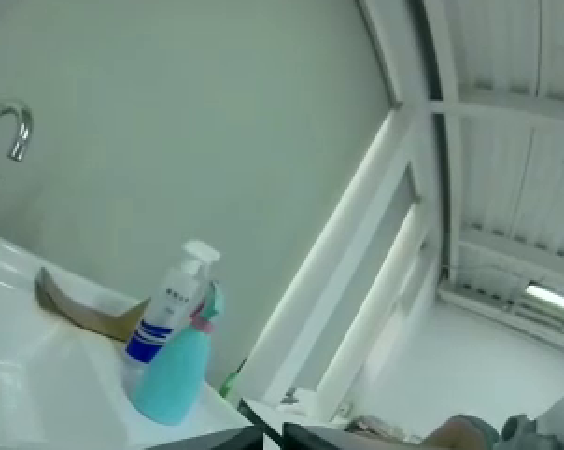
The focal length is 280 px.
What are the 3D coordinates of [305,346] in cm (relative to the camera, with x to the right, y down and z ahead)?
(12.9, 62.9, 137.9)

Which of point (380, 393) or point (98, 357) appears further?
point (380, 393)

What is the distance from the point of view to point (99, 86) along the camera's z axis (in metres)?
0.650

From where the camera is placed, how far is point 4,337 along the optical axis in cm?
25.2

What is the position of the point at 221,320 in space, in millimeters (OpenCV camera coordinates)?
(-265, 411, 1159)

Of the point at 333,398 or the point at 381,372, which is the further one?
the point at 381,372

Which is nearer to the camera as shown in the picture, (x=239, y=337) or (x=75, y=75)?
(x=75, y=75)

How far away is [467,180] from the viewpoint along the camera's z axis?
2.504 meters

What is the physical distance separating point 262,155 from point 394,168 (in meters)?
0.942

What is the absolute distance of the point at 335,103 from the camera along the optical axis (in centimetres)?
140.5

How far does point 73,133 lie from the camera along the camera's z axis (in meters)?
0.628

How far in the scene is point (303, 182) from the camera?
136.0cm

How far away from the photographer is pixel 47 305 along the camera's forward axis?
399 mm

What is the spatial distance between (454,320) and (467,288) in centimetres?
57.9

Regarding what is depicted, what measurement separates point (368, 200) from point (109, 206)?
4.226 feet

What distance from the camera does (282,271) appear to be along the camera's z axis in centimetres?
139.8

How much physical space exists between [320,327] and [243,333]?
42.9cm

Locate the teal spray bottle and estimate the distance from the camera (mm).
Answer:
(167, 381), 301 mm
